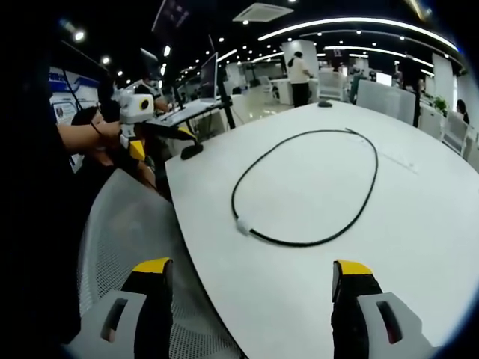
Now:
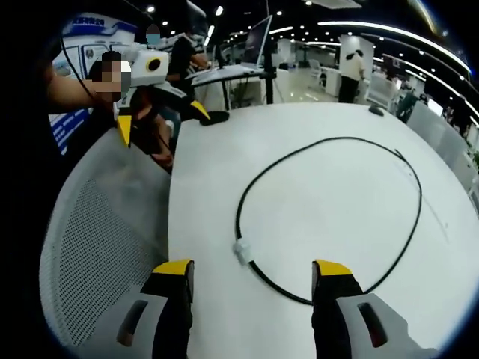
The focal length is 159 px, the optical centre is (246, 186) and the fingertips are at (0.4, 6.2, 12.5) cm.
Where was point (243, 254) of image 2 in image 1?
[244, 226]
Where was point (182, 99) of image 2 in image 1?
[170, 128]
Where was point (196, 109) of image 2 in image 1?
[184, 133]
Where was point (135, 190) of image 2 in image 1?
[145, 224]
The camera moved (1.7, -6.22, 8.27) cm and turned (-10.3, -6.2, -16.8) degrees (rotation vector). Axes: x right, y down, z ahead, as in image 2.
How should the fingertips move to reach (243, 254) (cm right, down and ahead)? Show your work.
Match in image 1: (244, 226)
Lens distortion: small
With the camera's turn undone = (244, 226) rotated by (10.3, 6.2, 16.8) degrees = (254, 197)
Disparity in y = 197 − 254 = -57 px
Pixels from centre = 197 − 186 = 11 px
Depth = (focal length × move down − pixels from centre × move ahead) / disparity = (159 × (-6.22) − 11 × 8.27) / (-57) = (-988.98 − 90.97) / (-57) = -1079.95 / (-57) = 18.9 cm
Right of the camera ≈ -0.4 cm
Down from the camera ≈ 8.7 cm
From the fingertips = (right, down, depth) − fingertips = (-0.4, 8.7, 18.9) − (0.4, 6.2, 12.5) = (-0.8, 2.5, 6.4) cm
Would the fingertips close on that exact spot? no
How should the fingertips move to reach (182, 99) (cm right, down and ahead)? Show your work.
Match in image 1: (170, 128)
Lens distortion: too large to triangulate
Depth ≈ 23.1 cm
Right of the camera ≈ -11.2 cm
Down from the camera ≈ -15.1 cm
From the fingertips = (right, down, depth) − fingertips = (-11.2, -15.1, 23.1) − (0.4, 6.2, 12.5) = (-11.6, -21.3, 10.6) cm
Would the fingertips close on that exact spot? no
